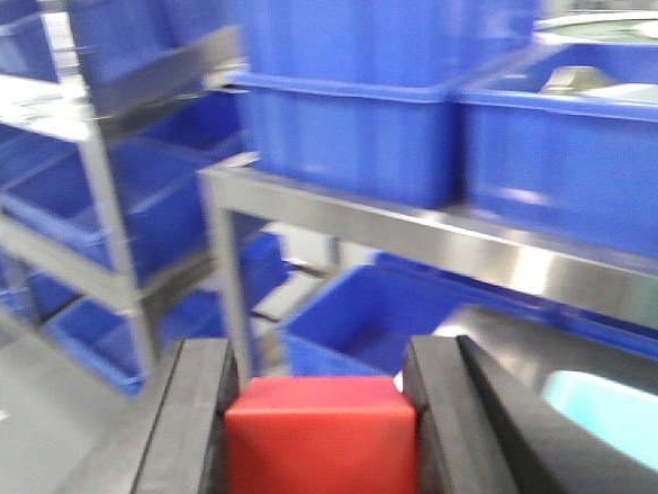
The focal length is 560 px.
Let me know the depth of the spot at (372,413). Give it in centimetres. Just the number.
9.8
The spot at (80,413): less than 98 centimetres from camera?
No.
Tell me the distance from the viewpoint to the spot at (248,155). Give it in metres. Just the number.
0.943
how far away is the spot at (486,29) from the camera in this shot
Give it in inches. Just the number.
30.0
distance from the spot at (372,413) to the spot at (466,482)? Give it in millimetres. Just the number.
22
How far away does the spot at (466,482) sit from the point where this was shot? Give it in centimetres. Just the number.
7.8
